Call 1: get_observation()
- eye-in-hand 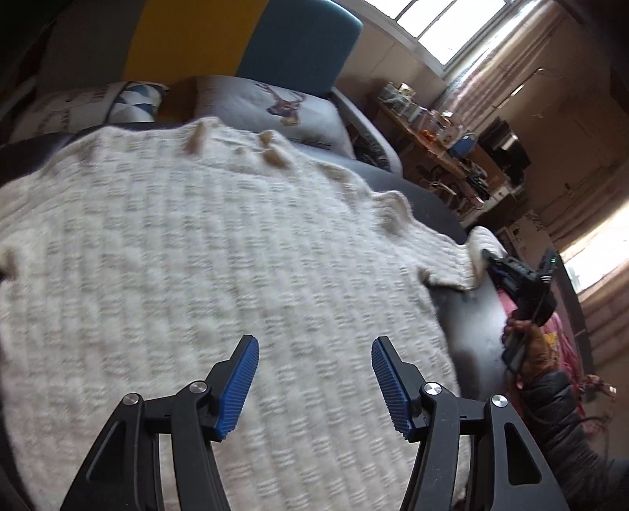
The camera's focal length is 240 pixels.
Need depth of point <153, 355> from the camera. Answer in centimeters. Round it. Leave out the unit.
12
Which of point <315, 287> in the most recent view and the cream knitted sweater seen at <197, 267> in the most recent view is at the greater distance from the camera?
point <315, 287> in the most recent view
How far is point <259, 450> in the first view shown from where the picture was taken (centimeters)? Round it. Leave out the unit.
12
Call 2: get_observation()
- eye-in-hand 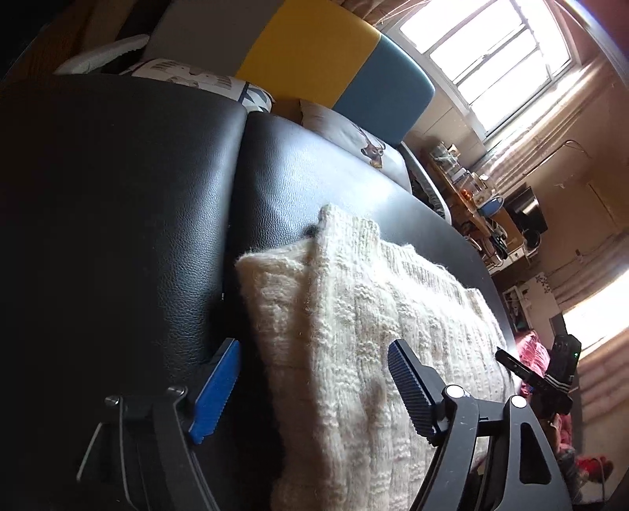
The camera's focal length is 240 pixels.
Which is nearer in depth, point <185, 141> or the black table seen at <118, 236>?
black table seen at <118, 236>
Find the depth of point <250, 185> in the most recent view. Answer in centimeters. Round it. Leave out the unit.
22
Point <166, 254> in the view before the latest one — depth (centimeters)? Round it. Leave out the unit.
16
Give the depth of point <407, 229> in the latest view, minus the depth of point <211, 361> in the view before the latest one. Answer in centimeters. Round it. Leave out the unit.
25
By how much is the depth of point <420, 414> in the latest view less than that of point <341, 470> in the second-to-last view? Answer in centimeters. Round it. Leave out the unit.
6
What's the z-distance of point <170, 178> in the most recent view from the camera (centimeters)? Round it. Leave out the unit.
17
